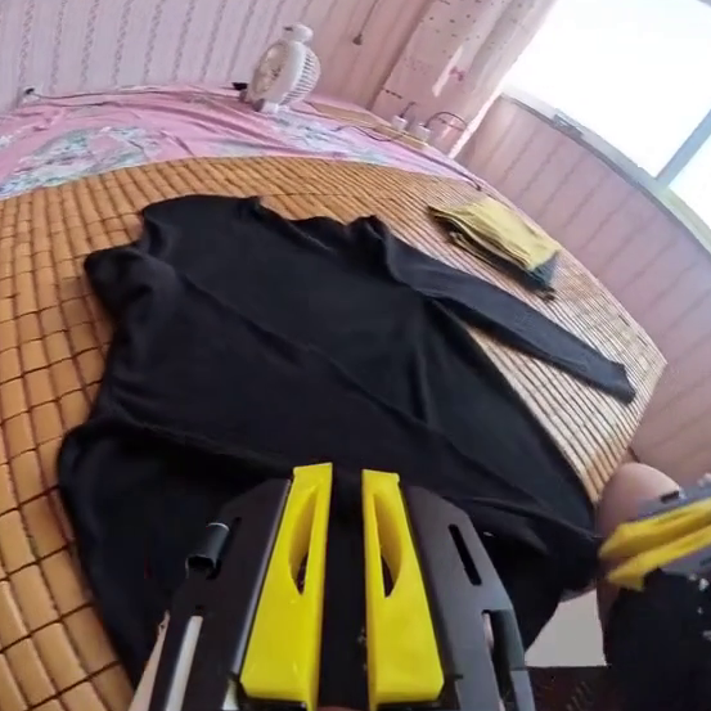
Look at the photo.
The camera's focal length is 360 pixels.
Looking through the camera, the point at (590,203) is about 127.8 cm away.
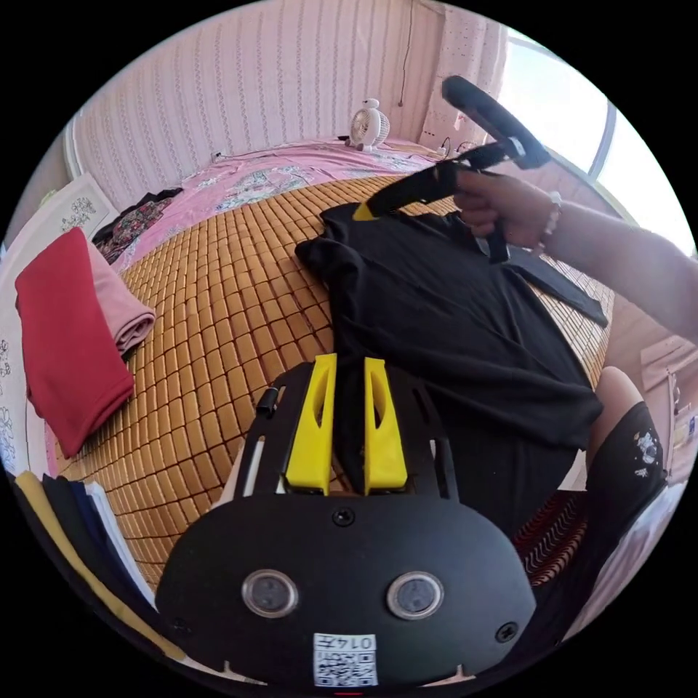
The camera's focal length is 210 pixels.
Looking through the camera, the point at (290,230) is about 32.3 cm away.
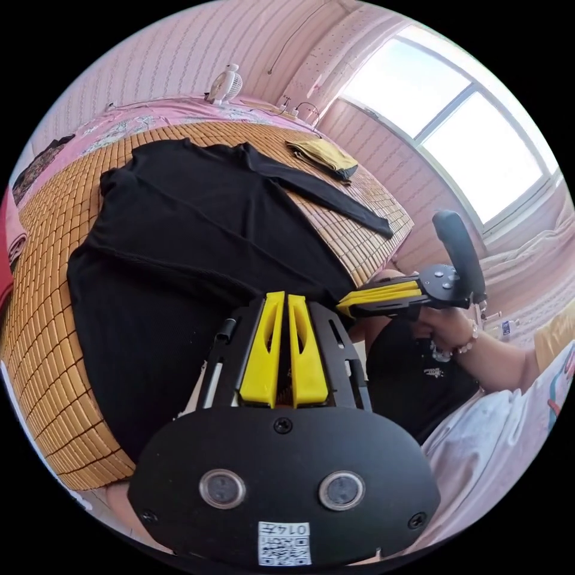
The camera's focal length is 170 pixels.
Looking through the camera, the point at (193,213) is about 21.7 cm away.
